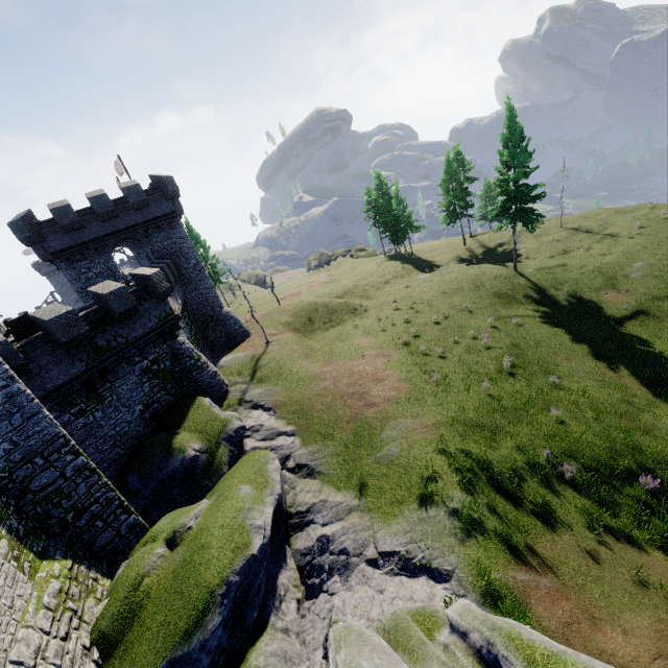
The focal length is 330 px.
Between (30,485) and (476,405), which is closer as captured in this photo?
(30,485)

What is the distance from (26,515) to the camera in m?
11.9

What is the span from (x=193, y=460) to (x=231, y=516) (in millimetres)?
6834

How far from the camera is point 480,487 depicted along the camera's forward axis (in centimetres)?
1286

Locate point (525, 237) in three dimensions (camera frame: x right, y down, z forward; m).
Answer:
(26.31, -13.26, 45.88)

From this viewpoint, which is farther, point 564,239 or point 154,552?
point 564,239

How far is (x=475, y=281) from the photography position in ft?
113

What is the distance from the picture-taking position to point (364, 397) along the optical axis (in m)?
19.7

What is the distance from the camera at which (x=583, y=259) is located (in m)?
34.2

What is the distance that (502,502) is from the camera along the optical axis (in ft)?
41.1

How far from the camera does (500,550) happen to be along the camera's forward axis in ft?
34.5

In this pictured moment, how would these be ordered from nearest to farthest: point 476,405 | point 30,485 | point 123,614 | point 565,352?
point 123,614
point 30,485
point 476,405
point 565,352

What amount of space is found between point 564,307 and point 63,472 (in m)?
34.4

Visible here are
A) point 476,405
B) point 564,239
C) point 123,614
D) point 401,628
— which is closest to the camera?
point 401,628

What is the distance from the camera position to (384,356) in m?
23.7

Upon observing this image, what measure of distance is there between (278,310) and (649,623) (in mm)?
34028

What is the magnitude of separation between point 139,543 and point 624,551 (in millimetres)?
18700

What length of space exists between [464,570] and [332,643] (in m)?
5.61

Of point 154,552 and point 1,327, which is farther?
point 1,327

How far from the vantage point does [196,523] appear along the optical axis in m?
13.9

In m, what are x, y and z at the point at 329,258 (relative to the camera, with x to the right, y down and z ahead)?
(-1.07, -17.30, 76.38)

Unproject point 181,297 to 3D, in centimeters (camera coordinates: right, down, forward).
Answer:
(-1250, -294, 2731)

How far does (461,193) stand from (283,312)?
31375 millimetres
